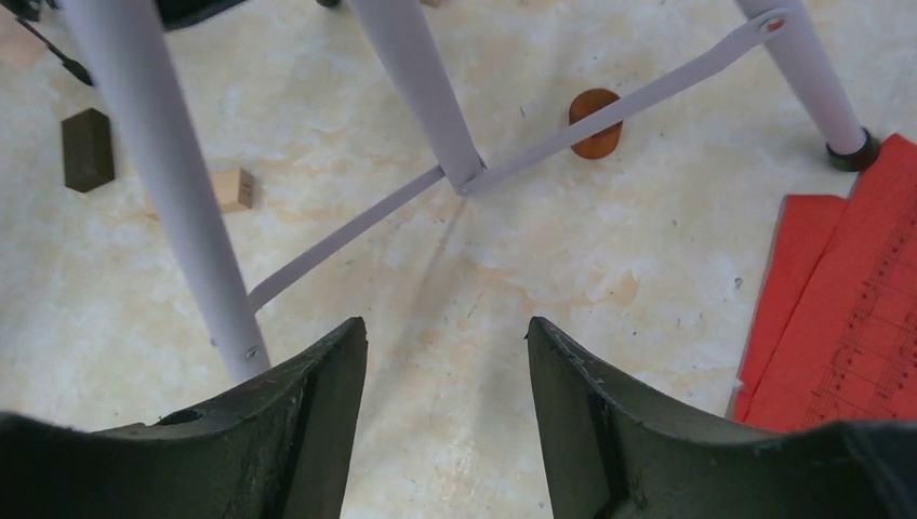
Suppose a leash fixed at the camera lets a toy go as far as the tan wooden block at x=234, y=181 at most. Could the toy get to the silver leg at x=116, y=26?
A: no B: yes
B: yes
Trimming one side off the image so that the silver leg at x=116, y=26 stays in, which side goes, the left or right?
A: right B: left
A: right
